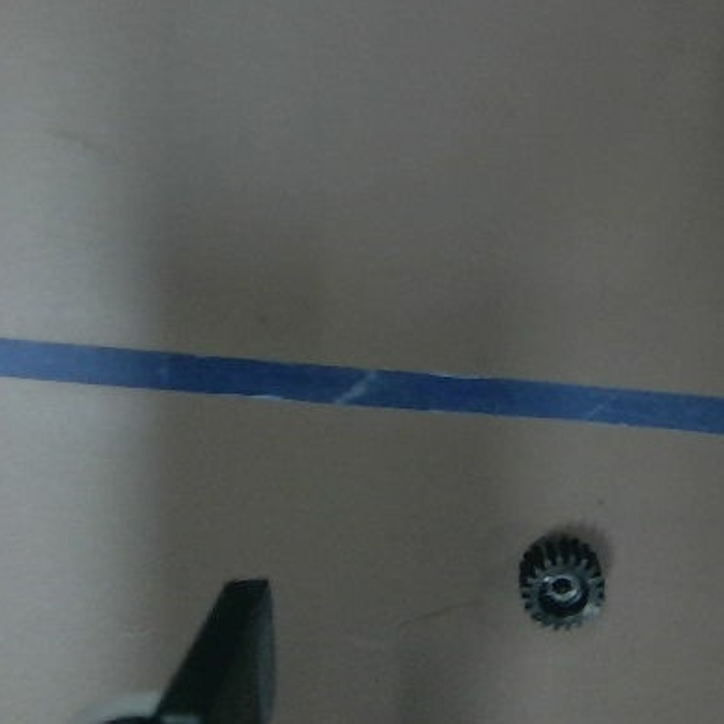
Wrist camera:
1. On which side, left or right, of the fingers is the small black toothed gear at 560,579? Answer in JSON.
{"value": "right"}
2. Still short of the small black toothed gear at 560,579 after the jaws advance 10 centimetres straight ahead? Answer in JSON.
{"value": false}
